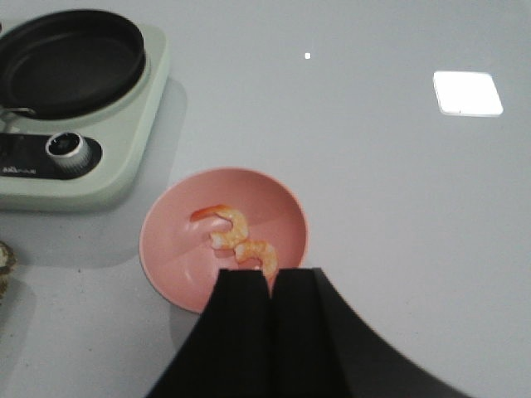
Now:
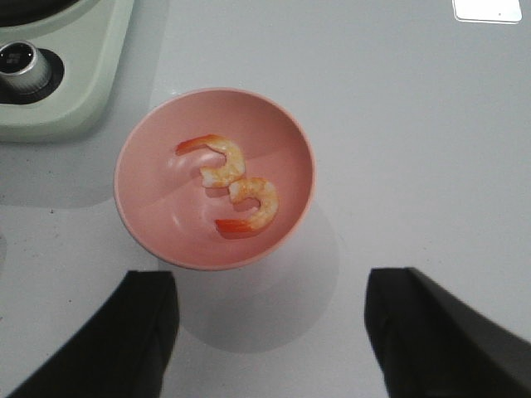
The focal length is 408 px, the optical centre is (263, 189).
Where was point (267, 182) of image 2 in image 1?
[268, 244]
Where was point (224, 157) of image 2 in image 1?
[231, 223]
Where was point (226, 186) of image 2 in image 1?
[233, 248]
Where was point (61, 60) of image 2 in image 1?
[101, 146]
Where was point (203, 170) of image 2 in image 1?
[213, 234]
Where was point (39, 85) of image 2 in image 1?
[81, 165]
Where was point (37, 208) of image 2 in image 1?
[67, 268]
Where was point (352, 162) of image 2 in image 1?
[340, 229]
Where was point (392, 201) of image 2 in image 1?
[376, 262]
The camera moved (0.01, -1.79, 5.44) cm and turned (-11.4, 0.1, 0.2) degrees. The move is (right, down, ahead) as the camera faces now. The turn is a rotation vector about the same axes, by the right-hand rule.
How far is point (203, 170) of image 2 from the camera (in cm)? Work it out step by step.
In image 1: (213, 234)
Lens distortion: small
Corrected for the turn = (213, 234) rotated by (11.4, -0.1, -0.2) degrees = (212, 153)
Parallax in y = 153 - 170 = -17 px
Pixels from centre = 153 - 189 = -36 px
Depth = (focal length * move down - pixels from centre * move ahead) / parallax = (408 * (-1.79) - (-36) * 5.44) / (-17) = (-730.32 - (-195.84)) / (-17) = -534.48 / (-17) = 31.4 cm
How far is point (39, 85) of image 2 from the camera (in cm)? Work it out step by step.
In image 1: (81, 165)
Lens distortion: small
Corrected for the turn = (81, 165) rotated by (11.4, -0.1, -0.2) degrees = (74, 82)
Parallax in x = 74 - 39 = 35 px
Pixels from centre = 74 - 263 = -189 px
Depth = (focal length * move right - pixels from centre * move ahead) / parallax = (408 * 0.01 - (-189) * 5.44) / 35 = (4.08 - (-1028.16)) / 35 = 1032.24 / 35 = 29.5 cm
